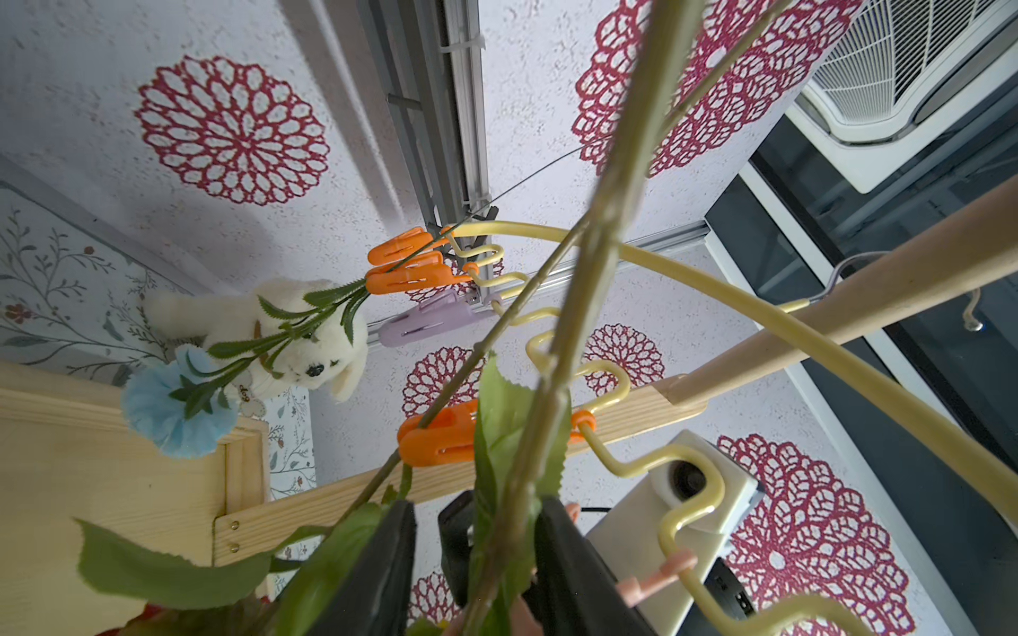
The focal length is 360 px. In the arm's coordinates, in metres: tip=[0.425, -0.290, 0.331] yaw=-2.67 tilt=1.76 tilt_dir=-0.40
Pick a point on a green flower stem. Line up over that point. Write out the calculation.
Green flower stem: pixel (673, 27)
Going straight down, the gripper lands at: (484, 516)
Offset right in the image ≈ -0.064 m, ignoring height (the point only appears right of the landing spot because of the viewpoint)
Offset up in the image ≈ -0.065 m, ignoring height (the point only appears above the landing spot because of the viewpoint)
Image right, in the arm's axes = (cos(yaw), sin(yaw)) = (cos(-2.67), sin(-2.67)) = (-0.891, -0.454)
Image up, in the arm's axes = (-sin(yaw), cos(yaw)) = (0.454, -0.891)
Move = offset right * image right + offset up * image up = -0.064 * (-0.891, -0.454) + (-0.065) * (0.454, -0.891) = (0.028, 0.087) m
New position = tip + move = (0.425, -0.290) + (0.028, 0.087) = (0.453, -0.203) m
Distance to move = sqrt(0.028^2 + 0.087^2) = 0.091 m
Lined up to begin with (within 0.02 m)? 0.091 >= 0.02, so no
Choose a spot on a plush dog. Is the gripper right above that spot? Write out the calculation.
Plush dog: pixel (323, 359)
Going straight down, the gripper lands at: (484, 516)
Offset right in the image ≈ -0.122 m
Offset up in the image ≈ 0.269 m
Image right, in the arm's axes = (cos(yaw), sin(yaw)) = (cos(-2.67), sin(-2.67)) = (-0.891, -0.454)
Image up, in the arm's axes = (-sin(yaw), cos(yaw)) = (0.454, -0.891)
Move = offset right * image right + offset up * image up = -0.122 * (-0.891, -0.454) + 0.269 * (0.454, -0.891) = (0.231, -0.184) m
New position = tip + move = (0.425, -0.290) + (0.231, -0.184) = (0.656, -0.474) m
Distance to move = sqrt(0.231^2 + (-0.184)^2) = 0.295 m
Lined up (within 0.02 m)? 0.295 >= 0.02, so no
